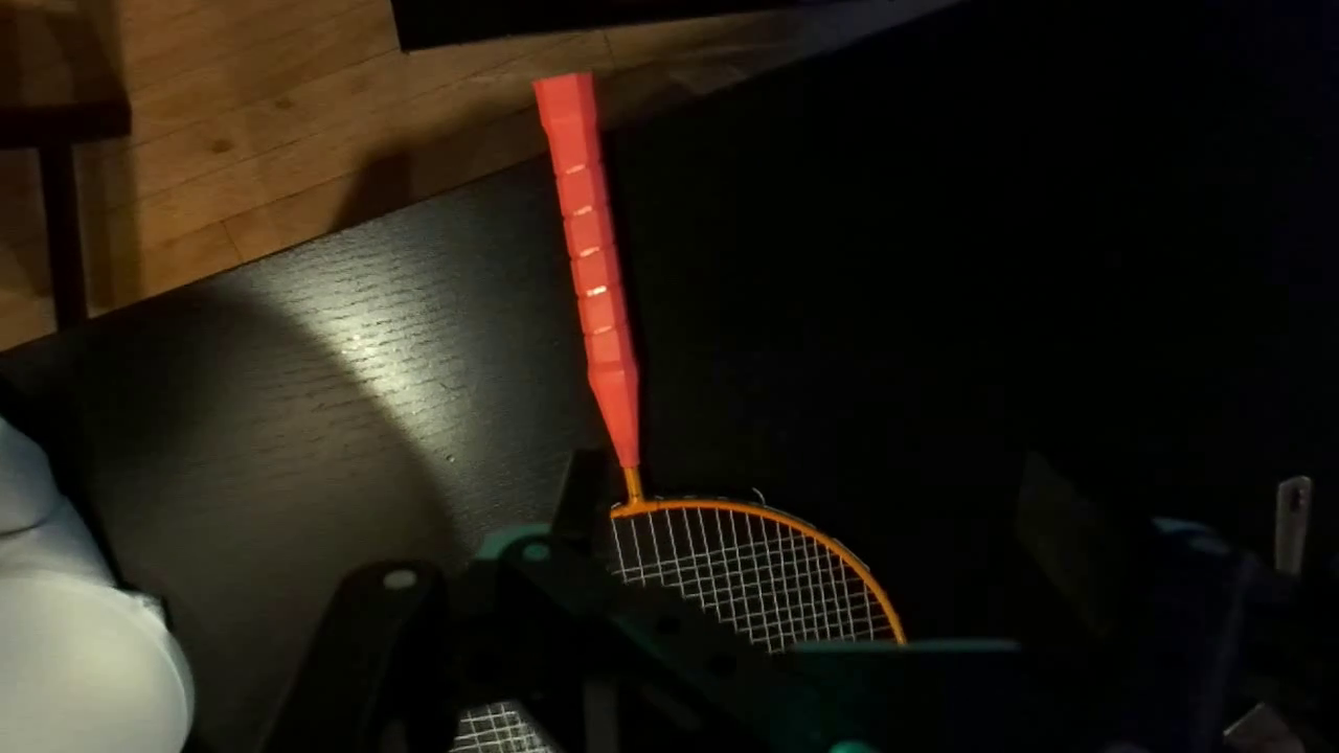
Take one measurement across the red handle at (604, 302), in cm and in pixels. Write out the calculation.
True span ≈ 19.9 cm
Edges: (561, 75), (636, 466)
Span in the image = √((636 − 561)² + (466 − 75)²) = 398 px
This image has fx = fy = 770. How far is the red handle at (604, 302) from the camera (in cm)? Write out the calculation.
Depth = focal length × true span / span in the image = 770 × 19.9 / 398 = 38.5 cm
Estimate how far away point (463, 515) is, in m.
0.44
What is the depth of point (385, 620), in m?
0.10
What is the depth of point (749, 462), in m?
0.44
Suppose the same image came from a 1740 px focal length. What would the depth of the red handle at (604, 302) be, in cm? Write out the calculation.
Depth = focal length × true span / span in the image = 1740 × 19.9 / 398 = 87.0 cm
